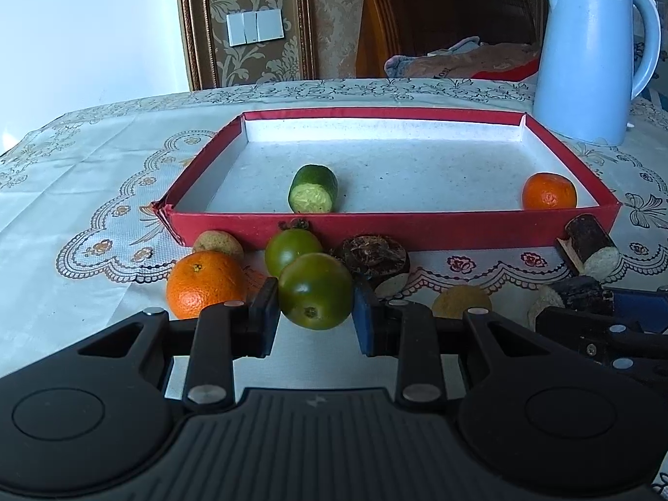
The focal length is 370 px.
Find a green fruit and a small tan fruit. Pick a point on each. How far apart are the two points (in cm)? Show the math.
Green fruit: pixel (315, 286), depth: about 13.9 cm
Small tan fruit: pixel (211, 240), depth: about 20.9 cm
Difference in the image plane: about 6.1 cm
Depth difference = 20.9 - 13.9 = 7.0 cm
Total distance = sqrt(difference in the image plane^2 + depth difference^2) = sqrt(6.1^2 + 7.0^2) = 9.3 cm
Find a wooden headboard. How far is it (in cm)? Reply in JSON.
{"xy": [418, 8], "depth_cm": 125.5}
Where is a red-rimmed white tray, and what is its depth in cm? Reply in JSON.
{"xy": [426, 178], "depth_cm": 30.4}
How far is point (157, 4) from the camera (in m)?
0.766
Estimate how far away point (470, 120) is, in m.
0.362
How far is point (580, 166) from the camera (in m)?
0.249
